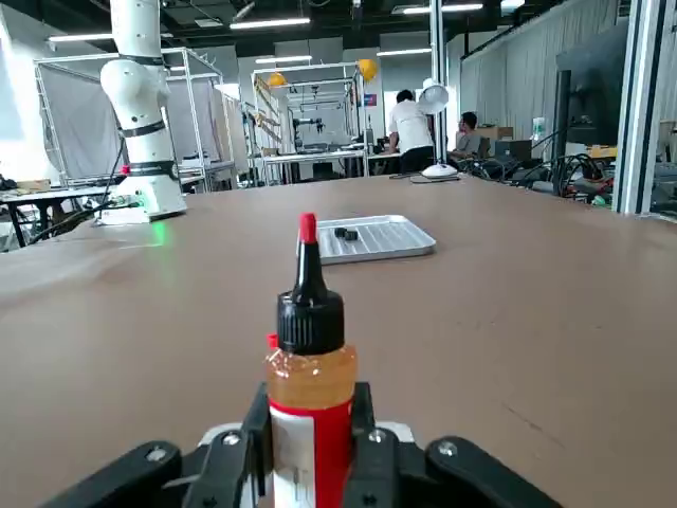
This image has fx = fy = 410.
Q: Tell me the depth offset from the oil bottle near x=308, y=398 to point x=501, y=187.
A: Point x=501, y=187 sits 102.4 cm further back.
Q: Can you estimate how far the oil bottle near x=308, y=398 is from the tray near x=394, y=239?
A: approx 53.5 cm
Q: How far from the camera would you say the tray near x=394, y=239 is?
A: About 64.2 cm from the camera.
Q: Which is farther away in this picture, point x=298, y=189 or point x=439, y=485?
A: Probably point x=298, y=189.
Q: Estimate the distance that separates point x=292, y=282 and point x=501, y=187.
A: Best guess: 84.9 cm.
